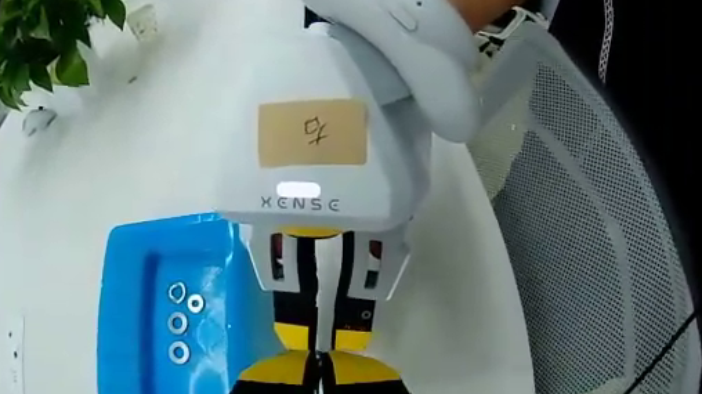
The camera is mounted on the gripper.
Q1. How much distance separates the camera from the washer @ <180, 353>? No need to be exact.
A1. 21 cm.

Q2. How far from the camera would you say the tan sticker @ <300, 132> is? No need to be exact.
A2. 7 cm.

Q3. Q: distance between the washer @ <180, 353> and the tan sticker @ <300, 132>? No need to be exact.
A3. 22 cm.

